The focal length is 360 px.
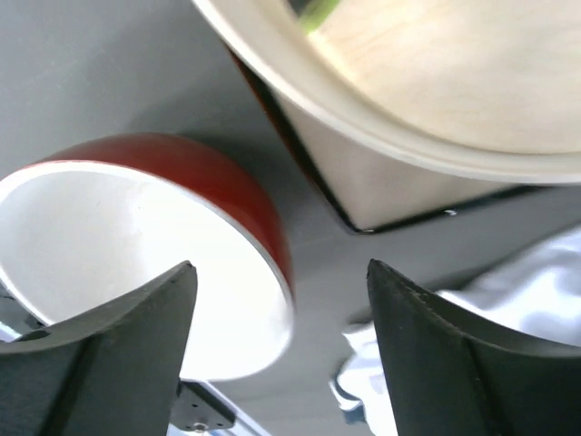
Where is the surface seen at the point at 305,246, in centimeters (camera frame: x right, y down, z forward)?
(0.8, 1.4, 19.0)

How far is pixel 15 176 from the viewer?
4.13 inches

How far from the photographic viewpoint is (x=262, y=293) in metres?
0.16

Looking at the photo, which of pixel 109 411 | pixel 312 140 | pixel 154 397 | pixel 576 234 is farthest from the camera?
pixel 576 234

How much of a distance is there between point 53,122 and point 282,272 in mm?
134

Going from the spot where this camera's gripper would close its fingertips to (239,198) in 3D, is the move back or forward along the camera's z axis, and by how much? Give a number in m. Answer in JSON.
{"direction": "back", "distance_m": 0.035}

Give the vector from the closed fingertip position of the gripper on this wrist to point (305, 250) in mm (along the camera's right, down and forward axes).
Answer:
(12, -4, 43)

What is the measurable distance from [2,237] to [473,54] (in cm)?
16.1

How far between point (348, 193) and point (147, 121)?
93mm

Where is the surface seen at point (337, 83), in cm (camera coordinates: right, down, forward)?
(1.2, -3.5, 8.9)

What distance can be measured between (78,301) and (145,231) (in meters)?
0.04

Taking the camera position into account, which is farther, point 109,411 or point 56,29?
point 56,29

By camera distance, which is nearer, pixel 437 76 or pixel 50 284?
pixel 437 76

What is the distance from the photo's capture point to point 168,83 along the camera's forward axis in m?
0.14

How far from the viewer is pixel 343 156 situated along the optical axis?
135 mm

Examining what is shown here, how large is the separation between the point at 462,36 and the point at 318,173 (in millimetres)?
67

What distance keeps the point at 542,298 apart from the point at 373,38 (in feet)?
0.48

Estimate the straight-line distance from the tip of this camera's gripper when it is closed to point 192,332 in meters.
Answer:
0.06

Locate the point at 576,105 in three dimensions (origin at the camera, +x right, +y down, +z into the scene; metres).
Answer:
(0.074, -0.030, 0.091)

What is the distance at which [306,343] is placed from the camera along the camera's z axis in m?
0.25

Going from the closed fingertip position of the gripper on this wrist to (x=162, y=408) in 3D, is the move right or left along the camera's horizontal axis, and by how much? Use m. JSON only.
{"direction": "left", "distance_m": 0.036}

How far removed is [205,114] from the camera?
0.15 m

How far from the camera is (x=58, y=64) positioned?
146 millimetres

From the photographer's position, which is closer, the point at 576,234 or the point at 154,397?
the point at 154,397

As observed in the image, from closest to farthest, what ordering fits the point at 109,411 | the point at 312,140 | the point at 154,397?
the point at 109,411 < the point at 154,397 < the point at 312,140

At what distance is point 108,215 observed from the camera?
0.17 metres

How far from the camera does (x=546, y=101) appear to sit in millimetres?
92
